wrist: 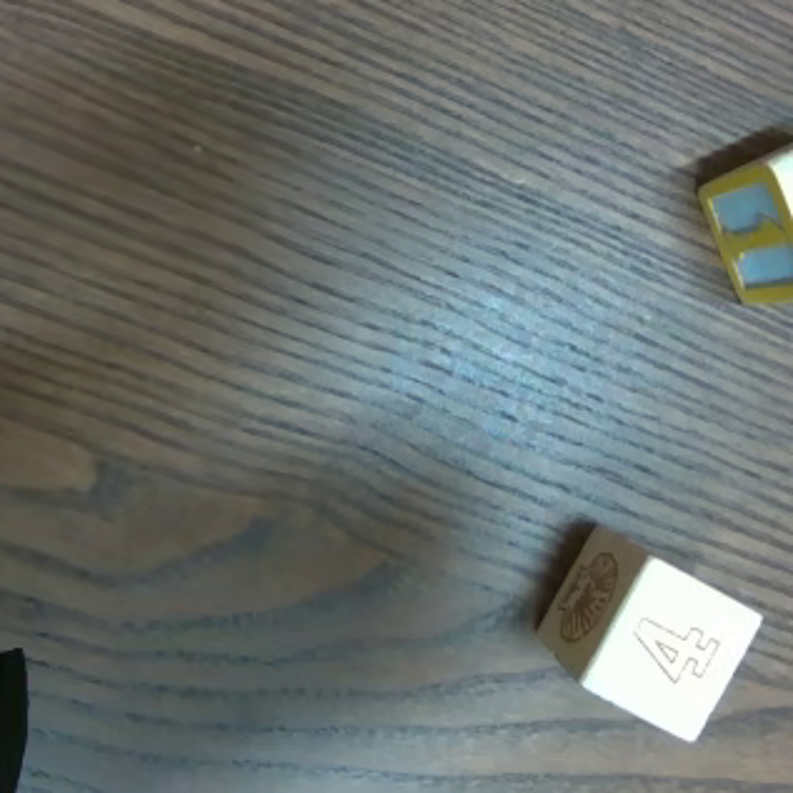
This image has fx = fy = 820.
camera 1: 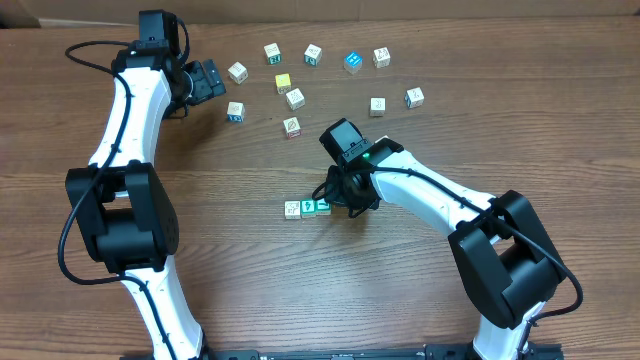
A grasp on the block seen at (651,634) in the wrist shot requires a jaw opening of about 4.0 centimetres.
